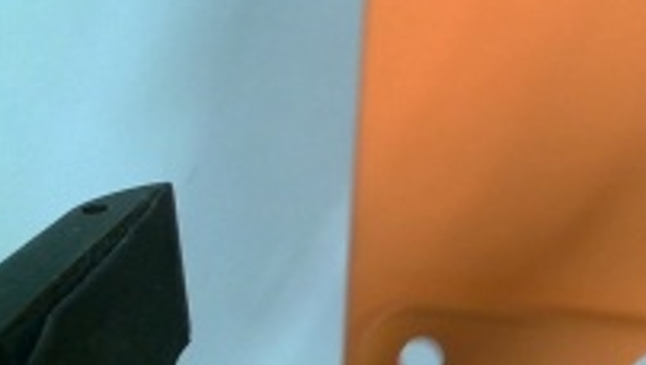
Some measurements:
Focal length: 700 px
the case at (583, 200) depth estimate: 0.101 meters
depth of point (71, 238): 0.074 meters
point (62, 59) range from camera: 0.205 meters
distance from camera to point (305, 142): 0.211 meters
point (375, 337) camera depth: 0.111 meters
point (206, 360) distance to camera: 0.211 meters
